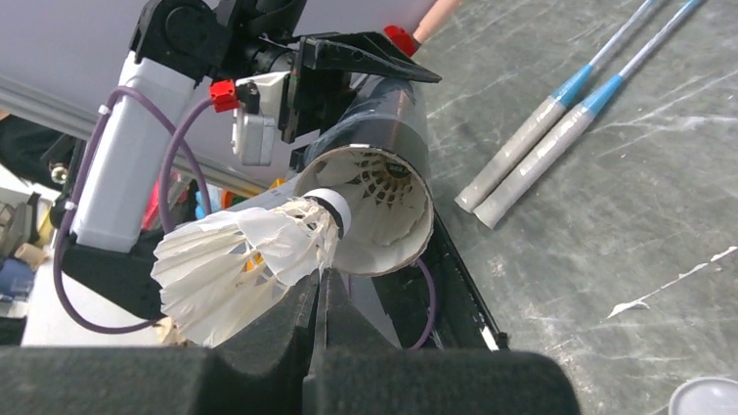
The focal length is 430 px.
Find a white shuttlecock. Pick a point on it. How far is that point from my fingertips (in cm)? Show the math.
Where the fingertips would meet: at (321, 273), depth ≈ 14.9 cm
White shuttlecock: at (222, 286), depth ≈ 14.9 cm
Ahead = object depth - fingertip depth = 14.9 - 14.9 = 0.0 cm
Right of the fingertips ≈ -3.5 cm
Down from the fingertips ≈ 0.4 cm
Total distance = √(ahead² + right² + down²) = √(0.0² + (-3.5)² + 0.4²) = 3.5 cm
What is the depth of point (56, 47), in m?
0.608
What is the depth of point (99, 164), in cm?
37.8
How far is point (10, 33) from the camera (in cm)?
58.2
